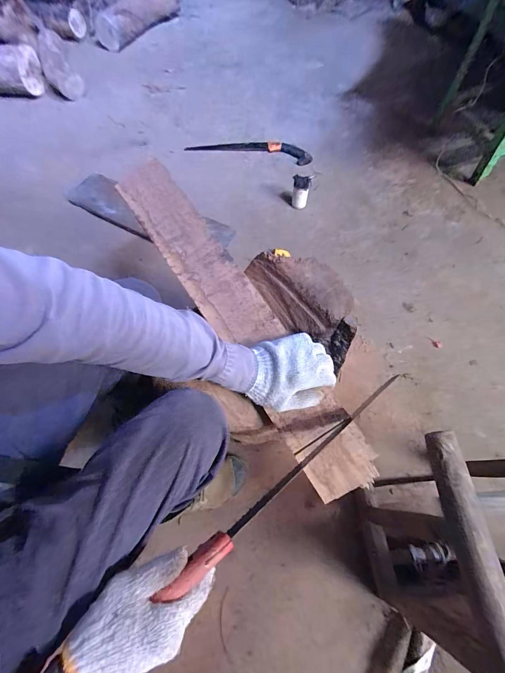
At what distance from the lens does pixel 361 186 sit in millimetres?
1157

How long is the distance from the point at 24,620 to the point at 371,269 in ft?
3.546

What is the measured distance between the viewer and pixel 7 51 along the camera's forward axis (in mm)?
1413

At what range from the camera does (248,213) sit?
113.8 cm

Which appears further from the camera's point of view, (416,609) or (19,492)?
(416,609)

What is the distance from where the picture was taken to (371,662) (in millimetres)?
609

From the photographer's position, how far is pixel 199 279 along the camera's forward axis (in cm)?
58.0

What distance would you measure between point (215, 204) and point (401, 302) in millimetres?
760

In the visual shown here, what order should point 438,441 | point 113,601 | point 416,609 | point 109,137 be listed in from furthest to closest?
point 109,137, point 416,609, point 438,441, point 113,601

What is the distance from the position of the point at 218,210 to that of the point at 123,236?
36.8 centimetres

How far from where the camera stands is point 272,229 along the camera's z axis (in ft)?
3.651

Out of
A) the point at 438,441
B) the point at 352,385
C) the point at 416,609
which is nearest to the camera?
the point at 438,441

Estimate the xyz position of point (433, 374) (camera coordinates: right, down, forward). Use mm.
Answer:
(513, 109, 849)

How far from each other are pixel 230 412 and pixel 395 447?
1.740 feet

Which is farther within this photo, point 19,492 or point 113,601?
point 19,492

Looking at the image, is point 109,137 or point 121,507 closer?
point 121,507

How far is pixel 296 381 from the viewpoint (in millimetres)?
455

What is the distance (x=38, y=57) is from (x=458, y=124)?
1918 millimetres

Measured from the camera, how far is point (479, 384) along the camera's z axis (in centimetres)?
83.4

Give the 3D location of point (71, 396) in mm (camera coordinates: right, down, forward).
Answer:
(-254, 84, 422)

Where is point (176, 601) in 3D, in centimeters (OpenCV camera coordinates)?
(-7.5, 26.0, 29.4)

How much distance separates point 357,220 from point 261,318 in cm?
77.2

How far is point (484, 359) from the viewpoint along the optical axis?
0.867m
